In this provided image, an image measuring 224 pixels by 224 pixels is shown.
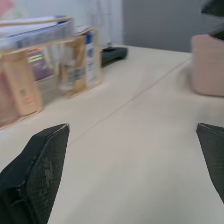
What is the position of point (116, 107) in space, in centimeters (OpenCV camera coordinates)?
(1.0, -1.0, 37.0)

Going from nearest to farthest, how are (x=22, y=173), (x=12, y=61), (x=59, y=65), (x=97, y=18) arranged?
(x=22, y=173) → (x=12, y=61) → (x=59, y=65) → (x=97, y=18)

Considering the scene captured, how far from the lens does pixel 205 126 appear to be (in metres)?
0.09

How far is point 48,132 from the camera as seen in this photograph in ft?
0.26

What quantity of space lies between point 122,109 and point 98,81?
139mm

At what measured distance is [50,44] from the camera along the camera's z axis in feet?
1.05

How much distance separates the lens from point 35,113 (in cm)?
37.4

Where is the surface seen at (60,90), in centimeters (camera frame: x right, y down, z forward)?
(-11.5, -4.8, 41.9)

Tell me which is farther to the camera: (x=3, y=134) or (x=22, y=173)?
(x=3, y=134)

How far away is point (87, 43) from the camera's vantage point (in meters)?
0.41

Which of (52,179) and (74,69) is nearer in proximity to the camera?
(52,179)

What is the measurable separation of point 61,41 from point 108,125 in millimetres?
173

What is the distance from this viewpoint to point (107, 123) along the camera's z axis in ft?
1.06

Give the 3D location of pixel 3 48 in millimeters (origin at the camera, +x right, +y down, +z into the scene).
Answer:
(-161, -94, 275)

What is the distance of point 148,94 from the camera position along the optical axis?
0.40 metres

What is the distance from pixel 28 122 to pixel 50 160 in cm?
31.3

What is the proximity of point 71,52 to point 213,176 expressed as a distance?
0.36 m

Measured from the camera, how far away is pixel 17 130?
1.104 ft

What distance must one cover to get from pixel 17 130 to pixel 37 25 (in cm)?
18.3

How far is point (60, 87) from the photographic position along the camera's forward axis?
1.355 ft

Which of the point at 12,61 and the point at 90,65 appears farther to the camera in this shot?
the point at 90,65

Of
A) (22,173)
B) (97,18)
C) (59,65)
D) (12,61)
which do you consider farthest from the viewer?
(97,18)

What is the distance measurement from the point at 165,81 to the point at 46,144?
42.4 centimetres
